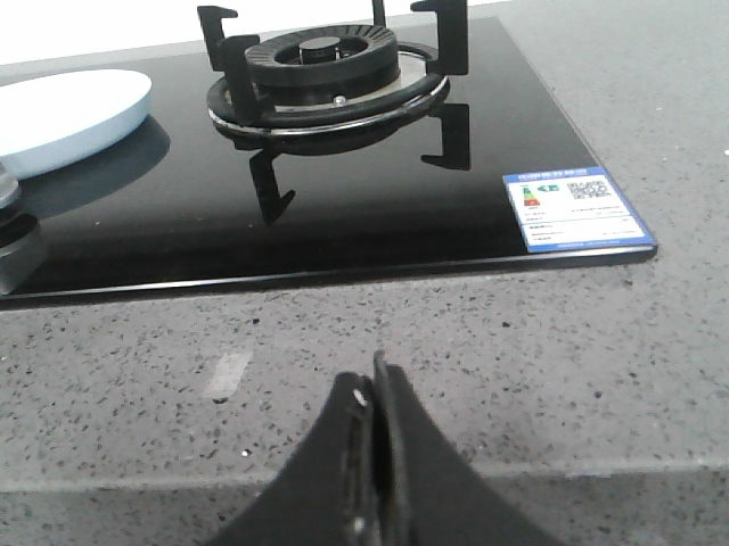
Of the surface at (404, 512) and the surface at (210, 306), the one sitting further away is the surface at (210, 306).
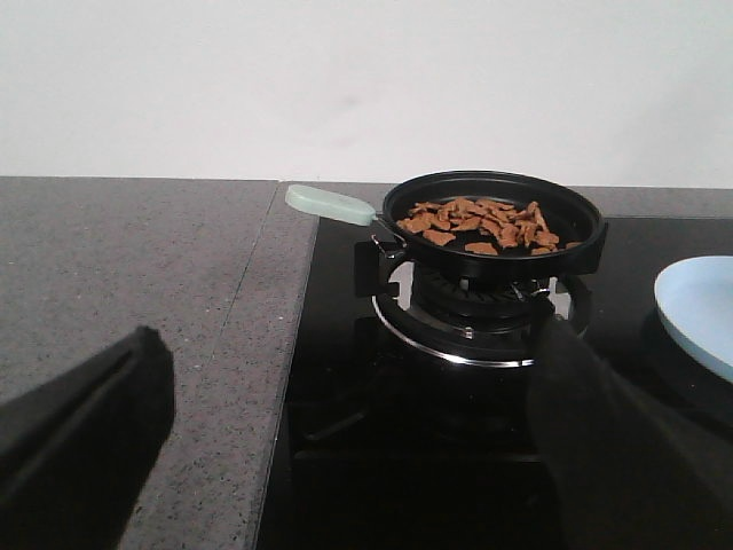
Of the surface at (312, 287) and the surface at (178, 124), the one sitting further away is the surface at (178, 124).
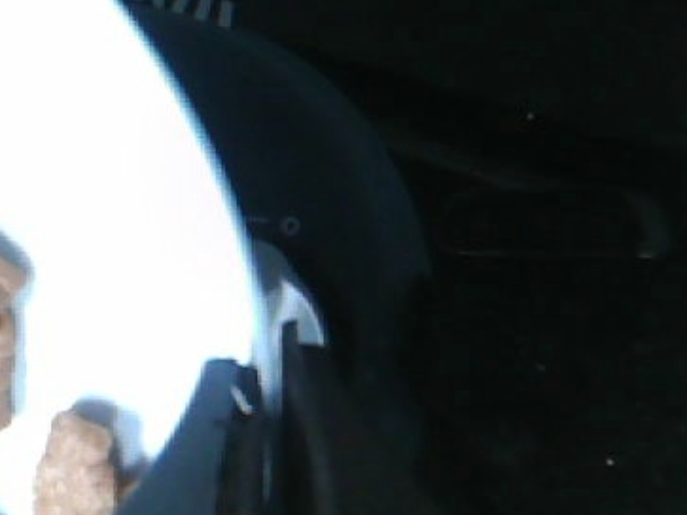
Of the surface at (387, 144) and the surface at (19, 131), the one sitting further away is the surface at (387, 144).
